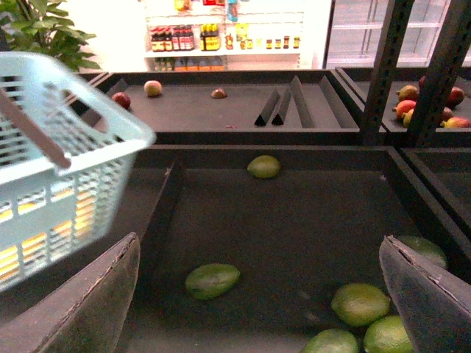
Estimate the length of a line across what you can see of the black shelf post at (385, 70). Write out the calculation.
Actual size: about 5.3 cm
Edge pixels: (373, 67), (394, 73)
Size in the image = sqrt((394 - 373)^2 + (73 - 67)^2) = 22 px
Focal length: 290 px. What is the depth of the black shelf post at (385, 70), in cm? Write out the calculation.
Depth = focal length * actual size / size in the image = 290 * 5.3 / 22 = 69.9 cm
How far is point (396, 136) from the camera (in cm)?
85.1
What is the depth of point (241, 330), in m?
0.478
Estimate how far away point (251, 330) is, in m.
0.477
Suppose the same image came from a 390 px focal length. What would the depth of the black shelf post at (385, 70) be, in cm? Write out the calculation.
Depth = focal length * actual size / size in the image = 390 * 5.3 / 22 = 94.0 cm
